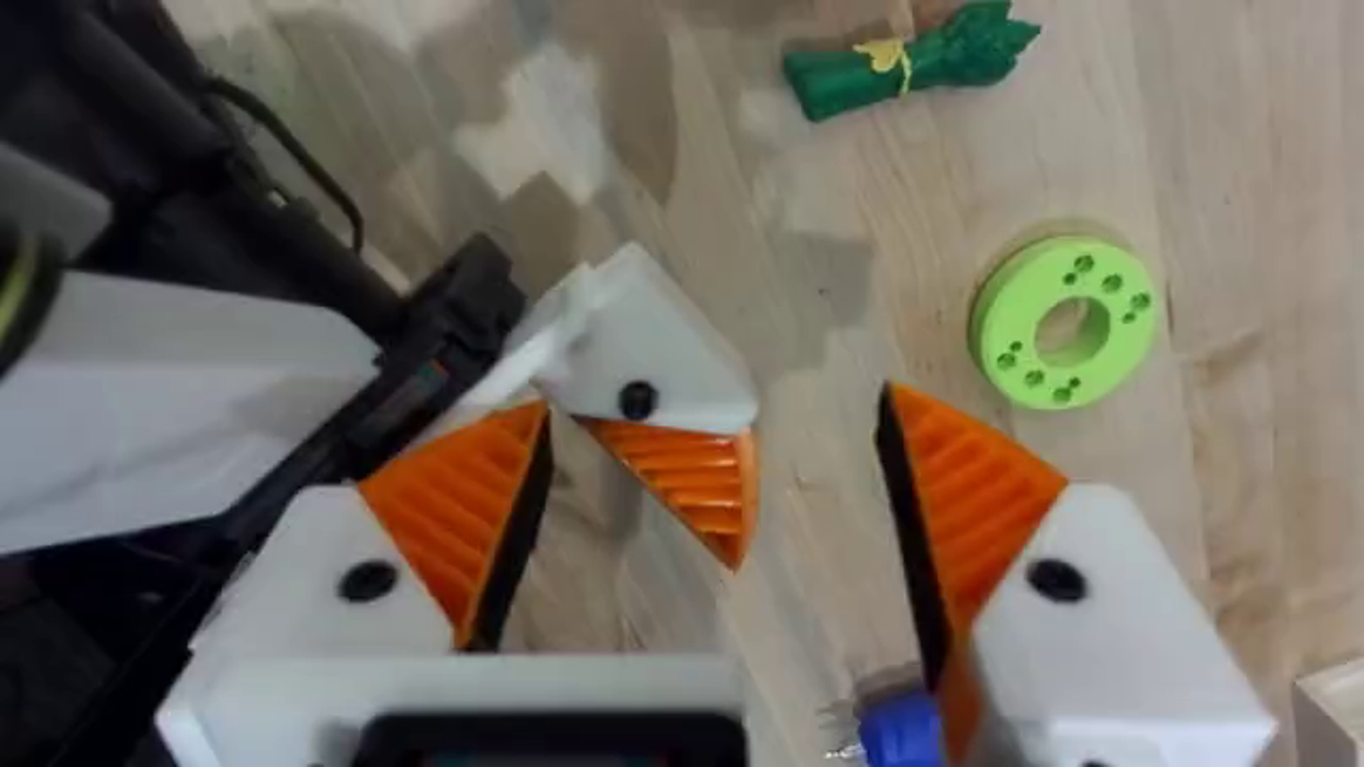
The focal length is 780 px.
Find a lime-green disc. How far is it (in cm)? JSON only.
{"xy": [1053, 376], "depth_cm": 38.9}
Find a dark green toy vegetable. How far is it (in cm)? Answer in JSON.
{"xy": [964, 54], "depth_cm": 32.3}
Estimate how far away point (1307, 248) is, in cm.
39.3
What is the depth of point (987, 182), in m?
0.369
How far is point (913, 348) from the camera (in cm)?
40.0
